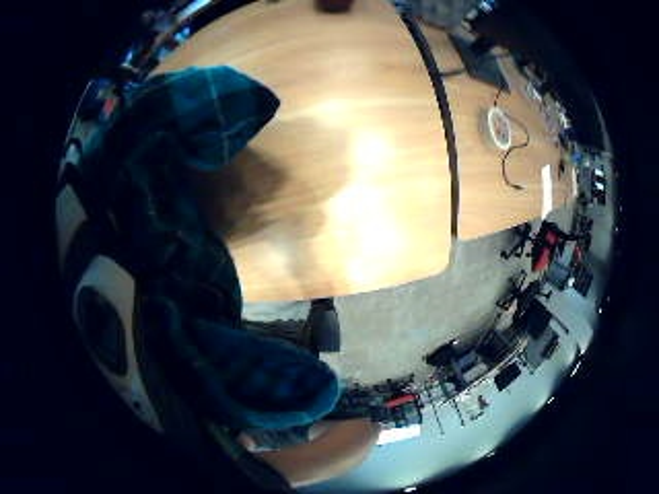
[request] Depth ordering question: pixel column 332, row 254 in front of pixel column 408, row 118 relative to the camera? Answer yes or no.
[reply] no
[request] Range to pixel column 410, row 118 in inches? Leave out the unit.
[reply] 6.2
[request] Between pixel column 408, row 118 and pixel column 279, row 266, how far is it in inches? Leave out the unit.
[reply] 11.0
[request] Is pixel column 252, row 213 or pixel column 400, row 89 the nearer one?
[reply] pixel column 400, row 89
